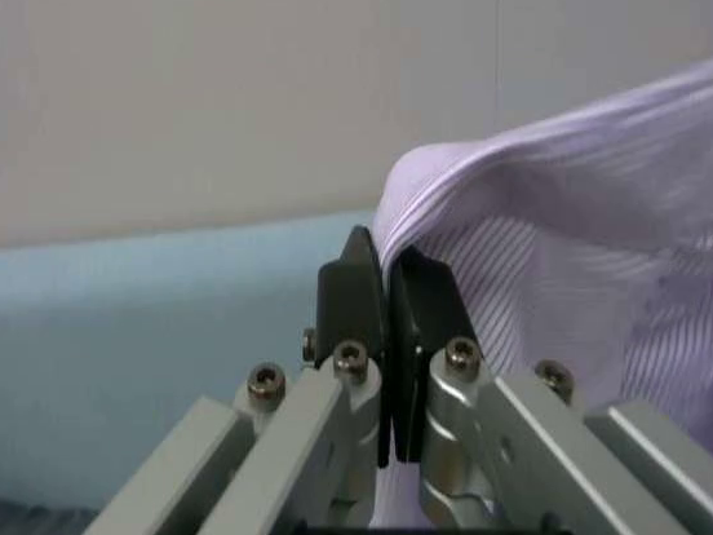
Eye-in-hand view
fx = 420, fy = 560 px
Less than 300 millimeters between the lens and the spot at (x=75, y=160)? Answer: No
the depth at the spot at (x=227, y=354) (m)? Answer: Its depth is about 0.610 meters.
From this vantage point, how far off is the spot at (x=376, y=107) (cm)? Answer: Roughly 58.2 centimeters from the viewpoint.
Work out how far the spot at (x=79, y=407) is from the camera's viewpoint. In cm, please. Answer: 68.0 centimeters from the camera.
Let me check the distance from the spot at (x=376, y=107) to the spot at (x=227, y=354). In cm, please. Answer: roughly 34.0 centimeters
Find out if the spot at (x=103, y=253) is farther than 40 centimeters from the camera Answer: Yes
